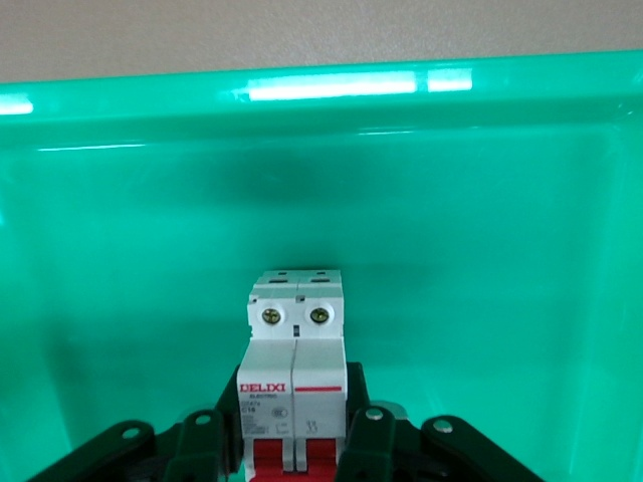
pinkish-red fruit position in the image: No pinkish-red fruit in this image
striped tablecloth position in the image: Not in this picture
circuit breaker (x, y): (295, 387)
